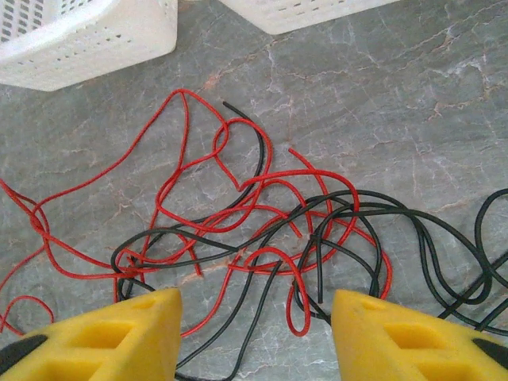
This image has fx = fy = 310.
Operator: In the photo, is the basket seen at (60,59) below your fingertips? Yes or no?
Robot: no
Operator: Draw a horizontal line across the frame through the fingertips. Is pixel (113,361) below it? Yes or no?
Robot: yes
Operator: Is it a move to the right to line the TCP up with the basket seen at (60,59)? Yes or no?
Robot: no
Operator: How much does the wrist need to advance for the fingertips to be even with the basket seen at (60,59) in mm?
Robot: 237
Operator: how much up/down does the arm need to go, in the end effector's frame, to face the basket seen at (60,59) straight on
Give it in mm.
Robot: up by 55
